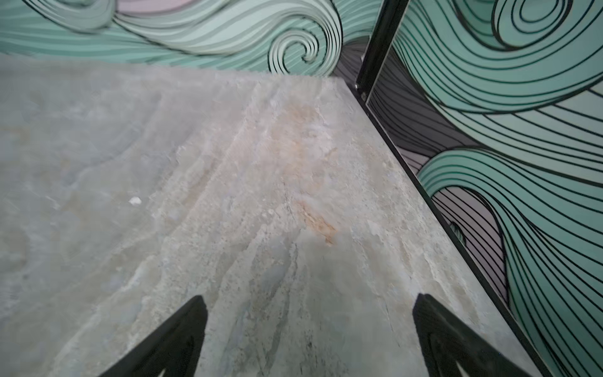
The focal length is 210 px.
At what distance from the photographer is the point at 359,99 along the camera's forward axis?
423mm

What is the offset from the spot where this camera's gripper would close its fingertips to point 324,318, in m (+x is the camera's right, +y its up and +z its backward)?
(0.013, -0.048, -0.074)

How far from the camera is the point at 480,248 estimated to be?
0.284 m

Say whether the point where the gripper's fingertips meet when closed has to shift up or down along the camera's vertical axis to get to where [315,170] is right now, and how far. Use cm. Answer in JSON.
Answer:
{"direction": "up", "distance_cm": 6.8}

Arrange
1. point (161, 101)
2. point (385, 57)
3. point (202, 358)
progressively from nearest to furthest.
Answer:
point (202, 358), point (161, 101), point (385, 57)

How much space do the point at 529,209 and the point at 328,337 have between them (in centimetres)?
25.5

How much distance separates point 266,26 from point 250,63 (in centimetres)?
6.5

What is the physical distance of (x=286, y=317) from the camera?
6.42 inches

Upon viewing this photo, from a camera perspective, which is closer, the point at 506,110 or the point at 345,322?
the point at 345,322

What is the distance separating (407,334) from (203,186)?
0.742 ft

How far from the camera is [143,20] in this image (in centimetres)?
32.0

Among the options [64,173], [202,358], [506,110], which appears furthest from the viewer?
[506,110]

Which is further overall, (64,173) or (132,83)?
(132,83)

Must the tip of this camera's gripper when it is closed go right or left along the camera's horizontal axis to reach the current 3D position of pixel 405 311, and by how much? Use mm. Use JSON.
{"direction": "right", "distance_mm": 84}

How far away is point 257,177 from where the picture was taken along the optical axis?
9.48 inches

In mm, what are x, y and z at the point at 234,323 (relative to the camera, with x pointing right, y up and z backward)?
(-55, -94, -154)

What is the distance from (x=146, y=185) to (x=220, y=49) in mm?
276

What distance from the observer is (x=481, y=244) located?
0.926 ft

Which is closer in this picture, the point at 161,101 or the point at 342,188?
the point at 342,188

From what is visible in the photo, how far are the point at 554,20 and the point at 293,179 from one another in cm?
29.9

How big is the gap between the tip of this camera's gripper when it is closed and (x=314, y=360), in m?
0.087

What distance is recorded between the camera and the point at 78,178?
0.198m

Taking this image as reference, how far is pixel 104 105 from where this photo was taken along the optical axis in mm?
263

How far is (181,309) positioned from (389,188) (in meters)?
0.249

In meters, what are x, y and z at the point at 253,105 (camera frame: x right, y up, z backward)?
(-0.086, 0.114, -0.325)

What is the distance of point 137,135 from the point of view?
0.244 meters

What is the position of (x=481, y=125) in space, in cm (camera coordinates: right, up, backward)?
(22.1, 7.3, -27.3)
